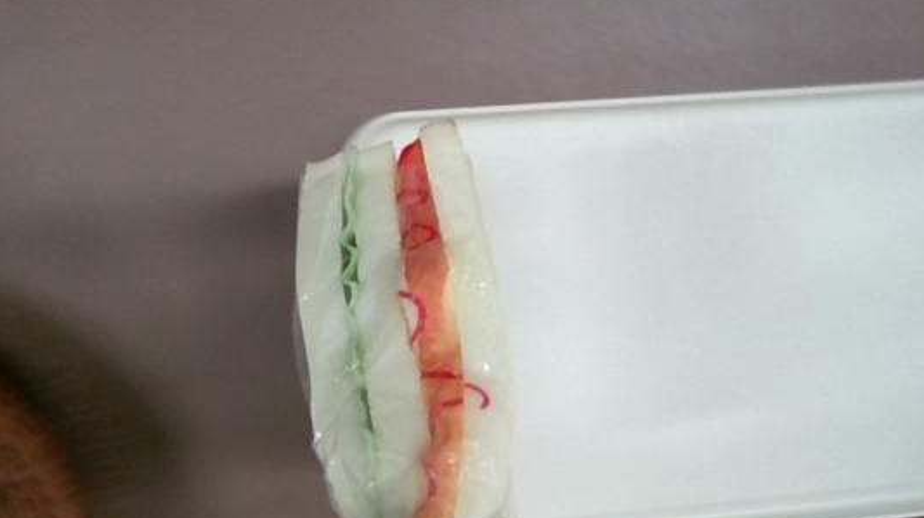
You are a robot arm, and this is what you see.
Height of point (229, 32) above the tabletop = 0 mm
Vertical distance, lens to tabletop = 357 mm
